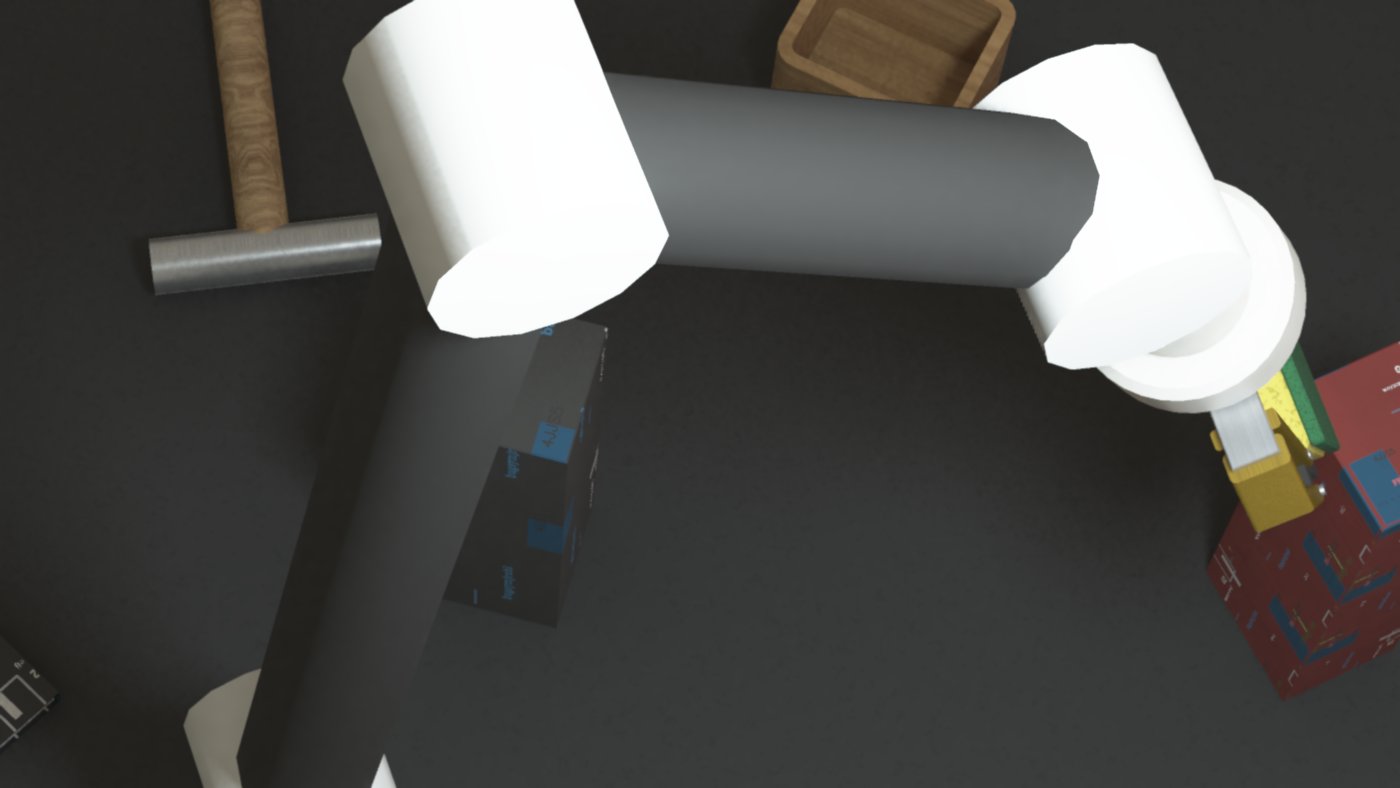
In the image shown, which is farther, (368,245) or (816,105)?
(368,245)

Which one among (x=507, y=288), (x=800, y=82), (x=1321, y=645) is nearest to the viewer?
(x=507, y=288)

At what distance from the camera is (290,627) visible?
4.540 feet

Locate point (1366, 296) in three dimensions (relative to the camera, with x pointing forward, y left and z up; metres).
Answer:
(1.846, -0.330, 0.048)

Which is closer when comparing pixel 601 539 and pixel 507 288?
pixel 507 288

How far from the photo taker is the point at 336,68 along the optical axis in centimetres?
186.6

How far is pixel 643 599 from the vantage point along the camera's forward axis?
5.761 feet

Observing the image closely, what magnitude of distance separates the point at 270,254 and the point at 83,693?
23.1 cm

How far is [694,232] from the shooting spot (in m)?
1.13

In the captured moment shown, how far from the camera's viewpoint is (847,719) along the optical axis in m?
1.74

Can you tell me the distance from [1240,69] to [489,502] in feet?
1.64

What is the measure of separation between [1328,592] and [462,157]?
2.232 ft

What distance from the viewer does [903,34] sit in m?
1.89

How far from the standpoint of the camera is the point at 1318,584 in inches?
65.09

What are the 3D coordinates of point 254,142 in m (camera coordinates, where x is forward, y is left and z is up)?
(1.817, 0.217, 0.122)

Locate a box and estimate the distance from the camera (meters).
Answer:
[1333, 554], 1.623 meters

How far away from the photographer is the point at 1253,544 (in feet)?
5.60

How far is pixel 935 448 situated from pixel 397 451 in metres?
0.61
